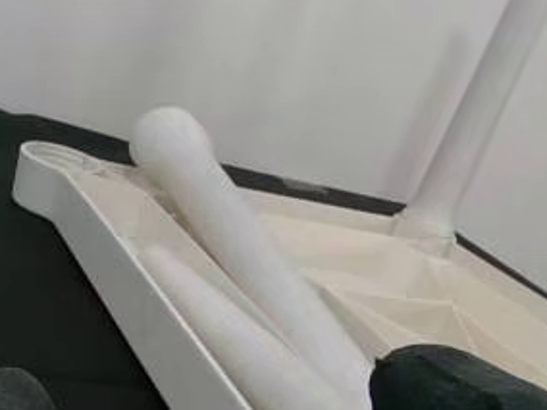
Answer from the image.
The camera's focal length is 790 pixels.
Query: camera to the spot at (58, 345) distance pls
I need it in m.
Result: 0.338 m
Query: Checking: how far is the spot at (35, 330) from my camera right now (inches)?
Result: 13.6 in
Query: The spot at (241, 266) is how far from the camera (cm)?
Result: 39.2 cm
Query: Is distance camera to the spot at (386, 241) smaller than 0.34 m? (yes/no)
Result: no
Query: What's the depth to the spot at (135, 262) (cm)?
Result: 34.1 cm
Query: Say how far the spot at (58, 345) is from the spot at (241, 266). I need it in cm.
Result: 10.1 cm
